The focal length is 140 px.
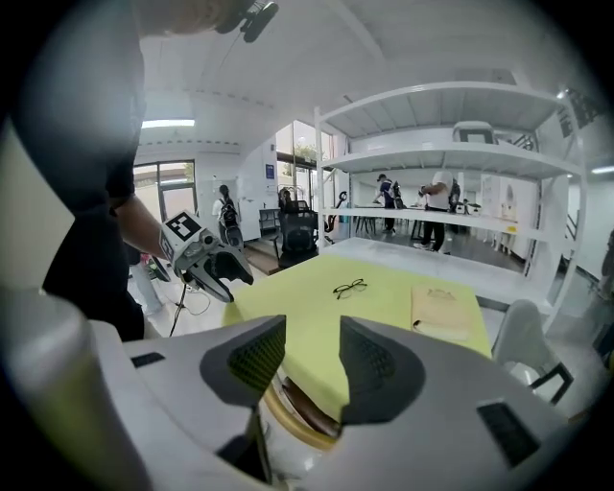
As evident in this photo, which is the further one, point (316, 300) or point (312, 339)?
point (316, 300)

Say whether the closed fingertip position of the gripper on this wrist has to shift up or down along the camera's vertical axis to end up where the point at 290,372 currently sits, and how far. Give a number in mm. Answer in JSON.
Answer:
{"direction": "down", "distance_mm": 279}

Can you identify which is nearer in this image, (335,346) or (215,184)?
(335,346)

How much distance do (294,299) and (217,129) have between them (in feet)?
12.52

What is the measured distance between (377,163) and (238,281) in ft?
8.04

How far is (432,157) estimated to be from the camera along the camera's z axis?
75.2 cm

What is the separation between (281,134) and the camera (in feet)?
14.58

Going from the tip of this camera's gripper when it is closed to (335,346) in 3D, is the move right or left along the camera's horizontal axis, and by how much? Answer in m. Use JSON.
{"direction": "right", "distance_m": 0.066}

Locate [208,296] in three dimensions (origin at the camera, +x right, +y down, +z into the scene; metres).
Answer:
(-1.423, 0.724, 1.744)

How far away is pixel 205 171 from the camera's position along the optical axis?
2.98 meters

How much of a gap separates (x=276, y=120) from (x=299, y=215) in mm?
2055

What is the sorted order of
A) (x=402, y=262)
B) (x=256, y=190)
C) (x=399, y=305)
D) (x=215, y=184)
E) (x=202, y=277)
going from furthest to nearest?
1. (x=256, y=190)
2. (x=215, y=184)
3. (x=402, y=262)
4. (x=399, y=305)
5. (x=202, y=277)

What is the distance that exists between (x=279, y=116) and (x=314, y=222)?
2.16m

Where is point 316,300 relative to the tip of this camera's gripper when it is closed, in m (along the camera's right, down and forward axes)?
(0.028, 0.132, 0.362)

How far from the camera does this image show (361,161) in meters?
1.03

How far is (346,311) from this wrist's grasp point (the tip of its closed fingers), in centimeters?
35.5

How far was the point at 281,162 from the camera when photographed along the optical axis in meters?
4.68

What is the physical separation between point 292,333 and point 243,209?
3.80m

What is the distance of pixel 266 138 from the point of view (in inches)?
108.91

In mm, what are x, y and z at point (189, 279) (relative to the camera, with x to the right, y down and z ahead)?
(-236, 67, 234)

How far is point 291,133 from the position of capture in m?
4.69

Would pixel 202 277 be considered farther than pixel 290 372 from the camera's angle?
No

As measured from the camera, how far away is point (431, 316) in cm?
27.8

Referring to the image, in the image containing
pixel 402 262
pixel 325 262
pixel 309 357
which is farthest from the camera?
pixel 402 262

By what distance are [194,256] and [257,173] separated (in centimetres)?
455.3

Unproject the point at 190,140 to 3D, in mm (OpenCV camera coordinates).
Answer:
(-2848, -2512, 2421)

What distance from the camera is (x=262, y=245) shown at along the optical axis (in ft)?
11.37
